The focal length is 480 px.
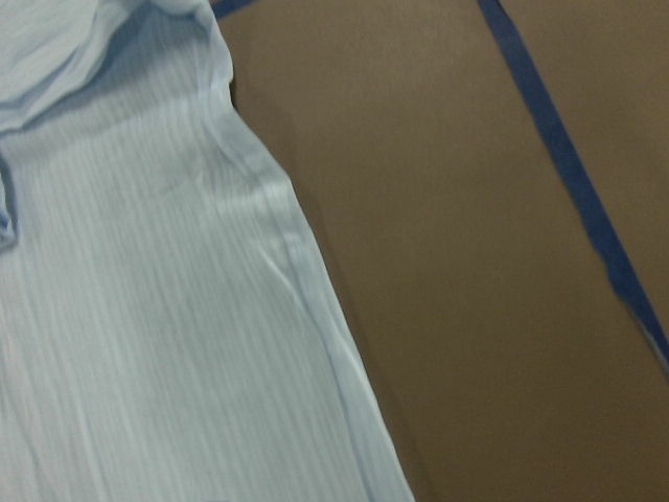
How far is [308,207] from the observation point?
215mm

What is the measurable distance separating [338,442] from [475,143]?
135 millimetres

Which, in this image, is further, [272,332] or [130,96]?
[130,96]

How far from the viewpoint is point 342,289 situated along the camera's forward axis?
0.677ft

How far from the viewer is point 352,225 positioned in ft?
0.686

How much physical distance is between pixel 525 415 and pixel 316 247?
0.106 m

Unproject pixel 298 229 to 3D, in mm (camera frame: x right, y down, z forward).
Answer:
(-16, -9, 211)

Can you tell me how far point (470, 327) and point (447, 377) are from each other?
2.2cm

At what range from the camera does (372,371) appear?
199 mm

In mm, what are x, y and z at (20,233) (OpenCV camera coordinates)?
(-159, -8, 243)

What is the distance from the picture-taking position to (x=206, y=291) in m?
0.219

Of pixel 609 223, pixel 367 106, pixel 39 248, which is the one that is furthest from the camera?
pixel 39 248

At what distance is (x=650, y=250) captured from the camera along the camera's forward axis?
0.182 metres

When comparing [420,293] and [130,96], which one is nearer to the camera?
[420,293]

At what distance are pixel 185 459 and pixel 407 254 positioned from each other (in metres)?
0.131

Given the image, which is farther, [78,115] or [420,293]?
[78,115]

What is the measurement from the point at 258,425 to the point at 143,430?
55mm

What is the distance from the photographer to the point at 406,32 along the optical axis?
0.215 m

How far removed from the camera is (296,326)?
206mm

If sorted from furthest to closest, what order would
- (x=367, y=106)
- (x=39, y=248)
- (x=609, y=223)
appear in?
(x=39, y=248), (x=367, y=106), (x=609, y=223)

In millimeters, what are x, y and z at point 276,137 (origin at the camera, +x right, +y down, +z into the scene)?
(-27, -52, 223)

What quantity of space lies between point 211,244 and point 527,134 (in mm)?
144

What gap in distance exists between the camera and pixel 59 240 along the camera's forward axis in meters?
0.239
